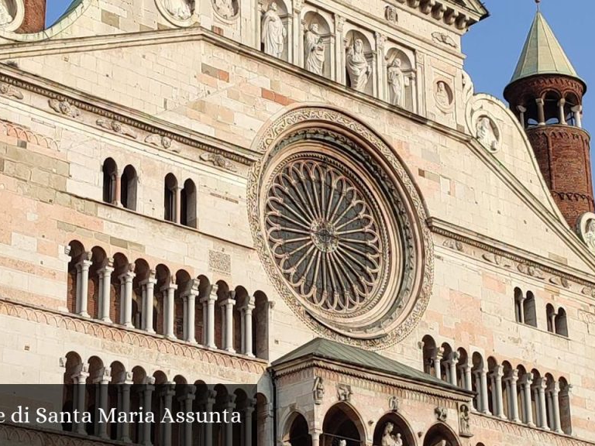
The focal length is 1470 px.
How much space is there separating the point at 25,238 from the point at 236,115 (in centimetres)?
677

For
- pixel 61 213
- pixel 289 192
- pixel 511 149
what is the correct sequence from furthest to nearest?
pixel 511 149 → pixel 289 192 → pixel 61 213

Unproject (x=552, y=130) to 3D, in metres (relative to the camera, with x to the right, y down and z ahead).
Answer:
(7.20, -2.62, 41.64)

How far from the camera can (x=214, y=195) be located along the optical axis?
102 ft

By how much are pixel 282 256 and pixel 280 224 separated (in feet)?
2.88

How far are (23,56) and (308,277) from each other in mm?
8486

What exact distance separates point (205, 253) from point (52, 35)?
5398 mm

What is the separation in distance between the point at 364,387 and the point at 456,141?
9443 mm

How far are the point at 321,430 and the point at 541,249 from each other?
37.8 ft

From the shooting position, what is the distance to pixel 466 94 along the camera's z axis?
127ft

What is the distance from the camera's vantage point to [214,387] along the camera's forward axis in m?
29.5

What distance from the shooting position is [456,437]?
1241 inches

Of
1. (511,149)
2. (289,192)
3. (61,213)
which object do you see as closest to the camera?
(61,213)

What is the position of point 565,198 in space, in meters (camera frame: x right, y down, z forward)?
(7.47, -0.68, 41.08)

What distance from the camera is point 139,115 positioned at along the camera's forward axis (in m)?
29.9

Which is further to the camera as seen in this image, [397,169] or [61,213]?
[397,169]

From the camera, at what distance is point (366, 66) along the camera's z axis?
36.1 meters

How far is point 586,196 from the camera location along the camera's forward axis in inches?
1625

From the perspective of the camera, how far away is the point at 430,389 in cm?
3142

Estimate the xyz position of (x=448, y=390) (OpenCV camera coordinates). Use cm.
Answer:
(326, 363, 3180)

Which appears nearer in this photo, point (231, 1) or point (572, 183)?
point (231, 1)

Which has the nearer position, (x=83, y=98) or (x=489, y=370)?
(x=83, y=98)

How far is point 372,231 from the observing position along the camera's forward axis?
35.0 m
